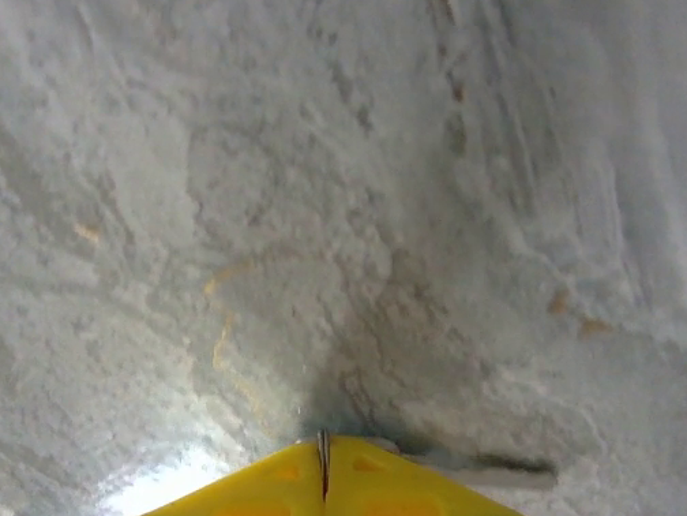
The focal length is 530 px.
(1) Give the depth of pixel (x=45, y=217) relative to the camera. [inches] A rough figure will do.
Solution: 3 in
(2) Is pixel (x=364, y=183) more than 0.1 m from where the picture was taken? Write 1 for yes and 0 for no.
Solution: 0
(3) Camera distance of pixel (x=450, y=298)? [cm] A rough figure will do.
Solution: 8 cm
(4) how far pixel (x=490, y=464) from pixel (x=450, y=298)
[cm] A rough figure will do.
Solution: 5 cm
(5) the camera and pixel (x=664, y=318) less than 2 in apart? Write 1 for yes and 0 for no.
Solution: 0
